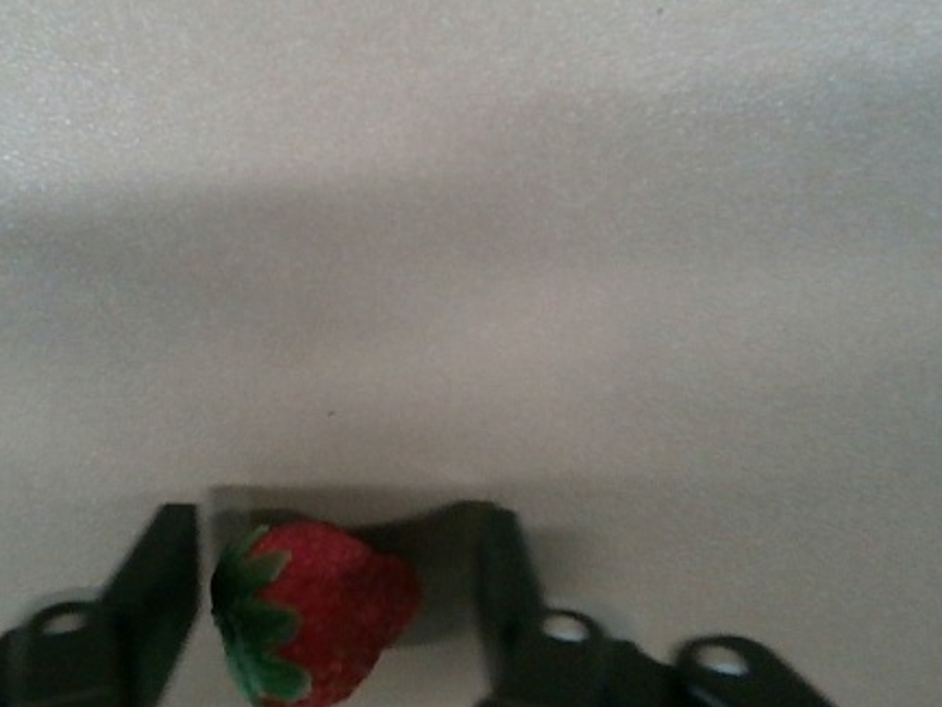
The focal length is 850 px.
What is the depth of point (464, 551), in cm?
15.7
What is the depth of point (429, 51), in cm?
14.2
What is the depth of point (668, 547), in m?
0.154
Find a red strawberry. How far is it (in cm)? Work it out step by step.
Position in the image: (312, 603)
Endpoints: (226, 551), (370, 667)
Size in the image = √((370 − 226)² + (667 − 551)²) = 185 px
Physical size ≈ 3.1 cm
Depth = focal length × physical size / size in the image = 850 × 3.1 / 185 = 14.2 cm
